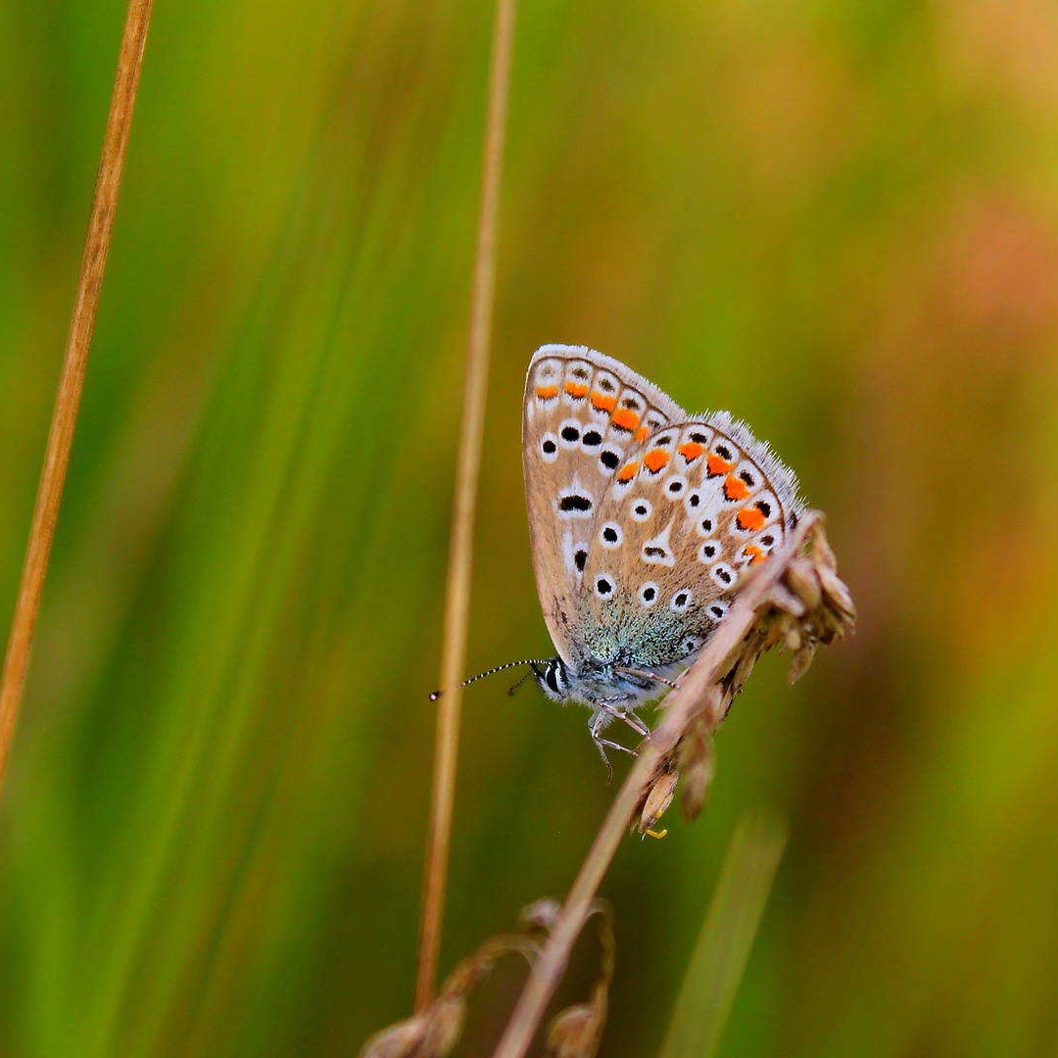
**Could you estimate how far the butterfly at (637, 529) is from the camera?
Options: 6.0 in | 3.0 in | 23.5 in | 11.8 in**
3.0 in

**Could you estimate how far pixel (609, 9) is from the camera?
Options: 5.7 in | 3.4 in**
3.4 in

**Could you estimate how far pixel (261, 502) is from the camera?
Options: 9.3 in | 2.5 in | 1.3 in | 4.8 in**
2.5 in

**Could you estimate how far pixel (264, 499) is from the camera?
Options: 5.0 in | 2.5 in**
2.5 in

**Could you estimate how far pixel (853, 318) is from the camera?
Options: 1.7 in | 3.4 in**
3.4 in

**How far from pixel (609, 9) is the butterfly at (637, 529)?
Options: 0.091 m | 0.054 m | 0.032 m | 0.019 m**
0.032 m

